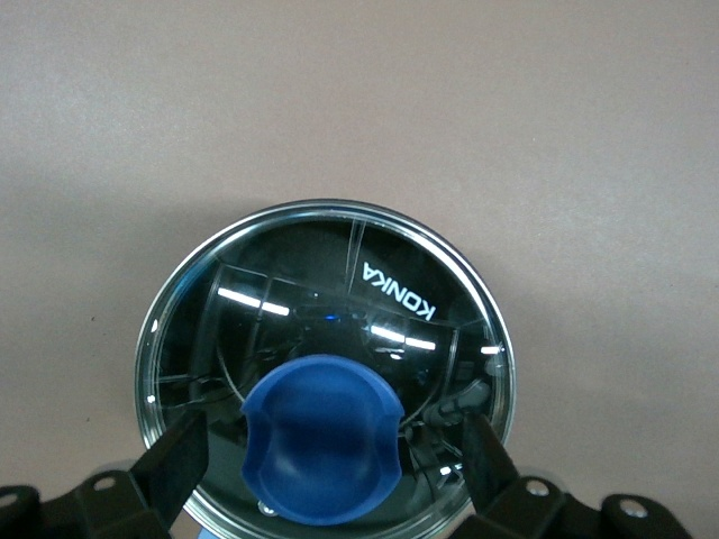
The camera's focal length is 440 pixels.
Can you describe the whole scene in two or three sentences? A round, clear glass lid with a blue knob sits against a plain beige-grey surface. The word KONKA is printed on the glass in white and appears upside down, and bright lights are reflected around it. Two black gripper fingers reach in from the bottom corners.
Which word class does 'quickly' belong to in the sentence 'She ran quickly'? It is an adverb, because it describes how she ran.
How much further from the camera does pixel (584, 85) appear to be than pixel (152, 404) (inches)? Pixel (584, 85) sits 2.6 in further back.
What depth does the camera see pixel (334, 82) at (inches)? Close to 10.3 in.
Estimate the real-world distance between the blue knob at pixel (322, 439) and pixel (597, 76). Give it in inches. roughly 10.4 in
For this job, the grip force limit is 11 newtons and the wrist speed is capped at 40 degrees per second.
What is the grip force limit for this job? 11 newtons
How far off is the blue knob at pixel (322, 439) from whoever took this picture (inches)? 5.8 in, roughly.
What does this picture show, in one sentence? It shows a shiny glass lid with a blue knob between the black fingers of a gripper, against a plain surface.
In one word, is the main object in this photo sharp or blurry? Sharp
